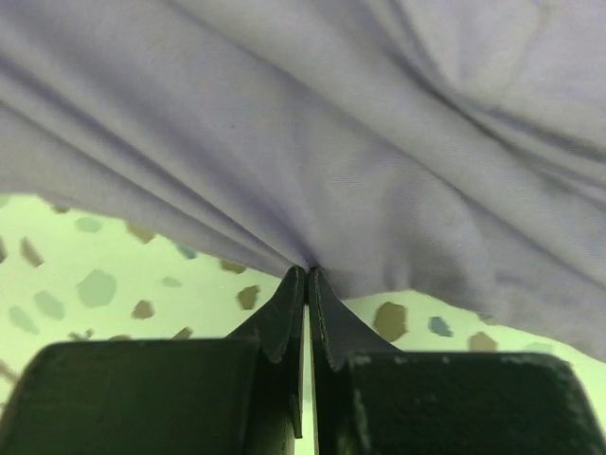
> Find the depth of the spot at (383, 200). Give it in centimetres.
13.5 centimetres.
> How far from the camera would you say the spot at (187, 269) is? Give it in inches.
6.1 inches.
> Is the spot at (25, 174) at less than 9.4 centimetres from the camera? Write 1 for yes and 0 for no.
0
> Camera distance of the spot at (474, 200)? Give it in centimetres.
13.1 centimetres.
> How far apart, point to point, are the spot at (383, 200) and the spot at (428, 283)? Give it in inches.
1.5 inches.
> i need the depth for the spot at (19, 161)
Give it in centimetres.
14.2 centimetres.
